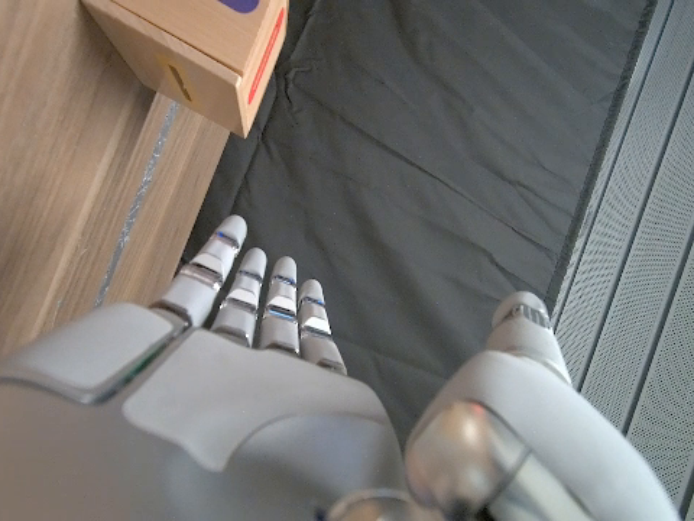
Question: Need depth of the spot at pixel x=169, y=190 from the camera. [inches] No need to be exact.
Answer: 15 in

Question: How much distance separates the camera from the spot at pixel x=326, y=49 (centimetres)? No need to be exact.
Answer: 66 cm

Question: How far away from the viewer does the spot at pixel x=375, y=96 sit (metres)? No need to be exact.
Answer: 0.70 m

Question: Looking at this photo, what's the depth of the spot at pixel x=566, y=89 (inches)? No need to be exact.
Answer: 34 in

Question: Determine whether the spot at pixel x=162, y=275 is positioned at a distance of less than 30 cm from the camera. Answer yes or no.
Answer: No

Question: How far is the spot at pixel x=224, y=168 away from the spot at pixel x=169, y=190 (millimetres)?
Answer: 236 mm

